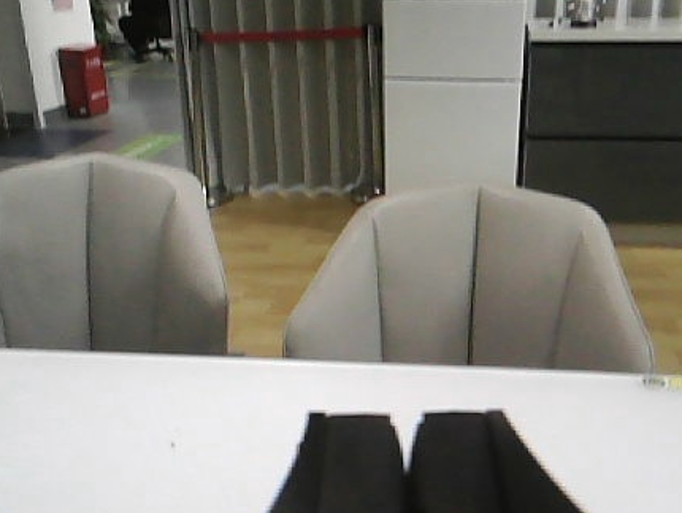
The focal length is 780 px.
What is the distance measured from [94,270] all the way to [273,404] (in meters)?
0.549

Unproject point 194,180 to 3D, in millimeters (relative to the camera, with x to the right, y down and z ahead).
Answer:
(-238, -124, 1293)

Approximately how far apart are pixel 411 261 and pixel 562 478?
16.90 inches

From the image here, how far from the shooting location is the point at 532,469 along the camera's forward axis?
99mm

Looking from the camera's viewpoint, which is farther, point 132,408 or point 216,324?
point 216,324

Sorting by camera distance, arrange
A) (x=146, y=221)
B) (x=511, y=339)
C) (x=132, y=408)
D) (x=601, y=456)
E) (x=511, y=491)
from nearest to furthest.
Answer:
(x=511, y=491)
(x=601, y=456)
(x=132, y=408)
(x=511, y=339)
(x=146, y=221)

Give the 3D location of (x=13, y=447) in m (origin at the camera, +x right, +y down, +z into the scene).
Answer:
(-0.329, 0.192, 0.819)

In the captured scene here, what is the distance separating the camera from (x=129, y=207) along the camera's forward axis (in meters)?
1.261

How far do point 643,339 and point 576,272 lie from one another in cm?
12.1

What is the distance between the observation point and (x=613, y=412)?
0.829 meters

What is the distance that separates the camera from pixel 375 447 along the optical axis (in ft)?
0.356

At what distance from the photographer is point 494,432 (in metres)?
0.111

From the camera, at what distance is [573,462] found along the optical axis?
0.750m

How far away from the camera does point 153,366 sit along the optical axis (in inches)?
38.03

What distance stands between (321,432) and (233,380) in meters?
0.830

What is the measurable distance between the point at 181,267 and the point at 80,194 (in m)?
0.234

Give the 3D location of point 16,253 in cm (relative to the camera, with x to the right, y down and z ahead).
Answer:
(-50.7, -0.5, 127.2)

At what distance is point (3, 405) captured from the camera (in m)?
0.897

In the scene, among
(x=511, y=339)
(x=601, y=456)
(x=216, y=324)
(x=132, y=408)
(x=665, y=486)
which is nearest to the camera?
(x=665, y=486)

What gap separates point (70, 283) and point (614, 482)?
913 mm

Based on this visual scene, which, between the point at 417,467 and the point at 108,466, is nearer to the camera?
the point at 417,467

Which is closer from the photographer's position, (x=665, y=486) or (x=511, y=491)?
(x=511, y=491)

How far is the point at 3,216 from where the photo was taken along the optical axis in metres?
1.267
